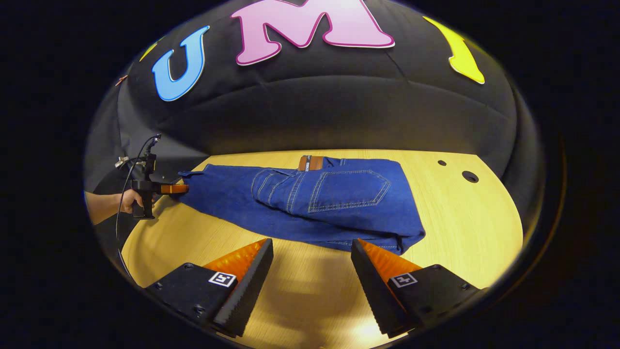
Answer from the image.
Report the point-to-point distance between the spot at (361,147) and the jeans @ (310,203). 249 millimetres
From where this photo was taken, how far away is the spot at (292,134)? 414 millimetres
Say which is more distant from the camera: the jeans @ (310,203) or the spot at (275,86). the spot at (275,86)
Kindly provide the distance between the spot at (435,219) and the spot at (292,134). 407 millimetres
